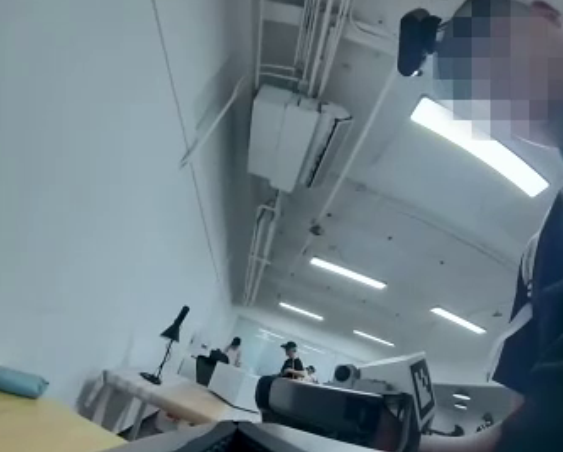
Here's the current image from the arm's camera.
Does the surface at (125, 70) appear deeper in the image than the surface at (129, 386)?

No

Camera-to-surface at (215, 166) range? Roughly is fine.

2.2 m

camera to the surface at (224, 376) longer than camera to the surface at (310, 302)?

No

